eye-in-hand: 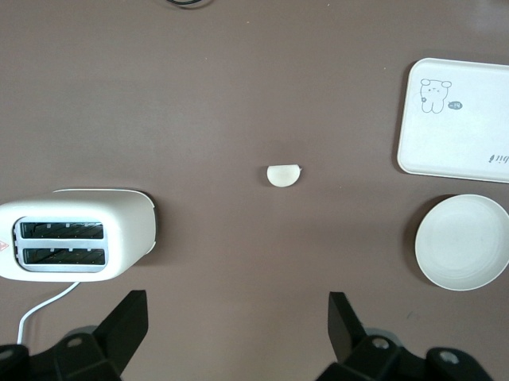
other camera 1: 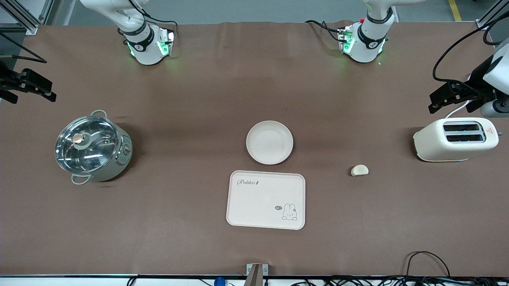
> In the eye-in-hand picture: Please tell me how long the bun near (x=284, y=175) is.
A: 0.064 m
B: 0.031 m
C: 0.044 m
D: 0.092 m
A
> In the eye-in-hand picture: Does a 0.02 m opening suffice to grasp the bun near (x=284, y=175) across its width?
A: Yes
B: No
B
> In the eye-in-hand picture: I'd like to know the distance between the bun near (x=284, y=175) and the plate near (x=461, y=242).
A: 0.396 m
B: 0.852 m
A
